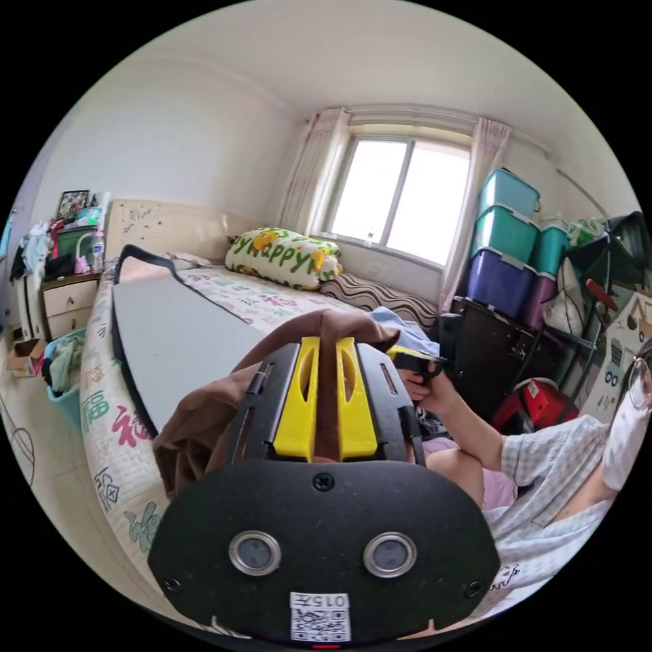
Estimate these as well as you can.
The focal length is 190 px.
### From the camera, how far is the printed pillow located at (282, 259) in m? Roughly is fine.
Approximately 1.7 m

### From the camera, how far is the point at (356, 225) in m? Roughly is fine.
Approximately 2.2 m

### From the camera, how far is the grey flat board located at (177, 338) in m? Roughly is fine.
Approximately 0.5 m

